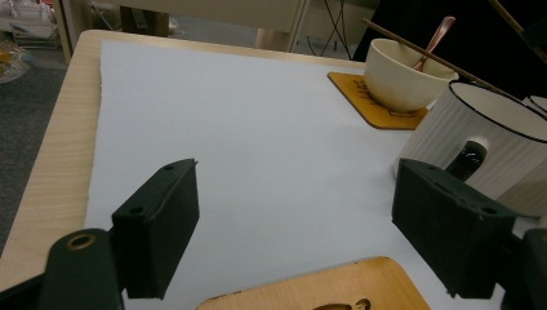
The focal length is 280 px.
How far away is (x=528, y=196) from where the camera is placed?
0.27 m

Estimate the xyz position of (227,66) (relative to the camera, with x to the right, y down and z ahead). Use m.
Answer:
(-0.059, -0.116, 0.367)

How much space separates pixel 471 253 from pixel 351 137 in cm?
25.3

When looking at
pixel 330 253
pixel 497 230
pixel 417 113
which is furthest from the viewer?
pixel 417 113

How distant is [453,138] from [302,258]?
0.481 feet

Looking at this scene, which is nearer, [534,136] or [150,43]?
[534,136]

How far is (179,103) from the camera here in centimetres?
27.9

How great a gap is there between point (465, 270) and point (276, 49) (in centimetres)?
200.4

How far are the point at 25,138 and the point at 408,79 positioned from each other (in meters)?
1.25

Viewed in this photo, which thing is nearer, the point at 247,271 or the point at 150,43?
the point at 247,271

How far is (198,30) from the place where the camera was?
7.291ft

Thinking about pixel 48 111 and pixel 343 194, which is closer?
pixel 343 194

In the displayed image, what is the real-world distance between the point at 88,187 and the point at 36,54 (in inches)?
66.88

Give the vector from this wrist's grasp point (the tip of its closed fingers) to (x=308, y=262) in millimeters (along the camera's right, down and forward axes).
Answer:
(14, 63, 70)

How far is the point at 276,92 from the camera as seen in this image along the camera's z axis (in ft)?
1.15

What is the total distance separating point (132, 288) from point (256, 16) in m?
1.77

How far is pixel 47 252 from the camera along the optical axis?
0.16 meters

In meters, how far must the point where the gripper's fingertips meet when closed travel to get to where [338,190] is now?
0.14

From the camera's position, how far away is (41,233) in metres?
0.17

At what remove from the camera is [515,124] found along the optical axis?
0.805 ft

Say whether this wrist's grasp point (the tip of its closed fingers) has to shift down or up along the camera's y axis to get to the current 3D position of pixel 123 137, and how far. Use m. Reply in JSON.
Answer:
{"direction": "up", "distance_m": 0.022}

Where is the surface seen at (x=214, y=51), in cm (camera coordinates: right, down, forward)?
(-8.8, -15.8, 42.2)

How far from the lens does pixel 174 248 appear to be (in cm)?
8.1

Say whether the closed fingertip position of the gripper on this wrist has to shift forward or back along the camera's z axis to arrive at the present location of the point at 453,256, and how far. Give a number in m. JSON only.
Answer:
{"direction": "back", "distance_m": 0.040}

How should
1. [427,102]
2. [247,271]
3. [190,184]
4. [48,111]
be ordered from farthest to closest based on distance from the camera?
1. [48,111]
2. [427,102]
3. [247,271]
4. [190,184]

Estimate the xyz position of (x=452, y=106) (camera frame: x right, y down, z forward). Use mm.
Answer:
(138, -37, 213)

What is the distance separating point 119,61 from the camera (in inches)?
12.16
